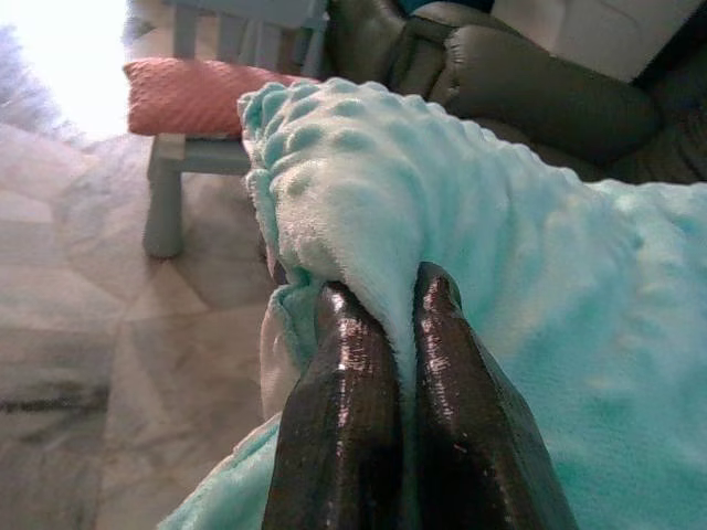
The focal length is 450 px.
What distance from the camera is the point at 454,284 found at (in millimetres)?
87

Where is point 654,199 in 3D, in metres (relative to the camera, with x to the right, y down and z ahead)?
(0.130, -0.029, 0.192)

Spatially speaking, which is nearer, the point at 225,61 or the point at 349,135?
the point at 349,135

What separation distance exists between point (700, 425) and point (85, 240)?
1.207 meters

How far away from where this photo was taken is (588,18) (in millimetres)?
1034

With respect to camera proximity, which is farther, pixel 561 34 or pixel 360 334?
pixel 561 34

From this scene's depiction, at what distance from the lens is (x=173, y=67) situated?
3.147ft

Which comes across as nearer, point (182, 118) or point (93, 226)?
point (182, 118)

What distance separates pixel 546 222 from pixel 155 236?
105.8cm

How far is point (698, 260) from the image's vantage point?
15.9 cm

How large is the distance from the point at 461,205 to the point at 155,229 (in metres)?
1.048

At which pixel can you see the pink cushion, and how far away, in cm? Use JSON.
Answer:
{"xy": [189, 93], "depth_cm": 91.8}

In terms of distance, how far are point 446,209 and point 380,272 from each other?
2.12 inches

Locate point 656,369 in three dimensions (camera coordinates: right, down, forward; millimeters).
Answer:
(82, 29, 121)

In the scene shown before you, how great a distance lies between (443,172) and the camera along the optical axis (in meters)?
0.132

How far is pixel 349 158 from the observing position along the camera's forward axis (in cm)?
11.1

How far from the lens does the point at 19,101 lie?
131.7 cm

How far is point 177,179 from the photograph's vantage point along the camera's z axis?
978 mm
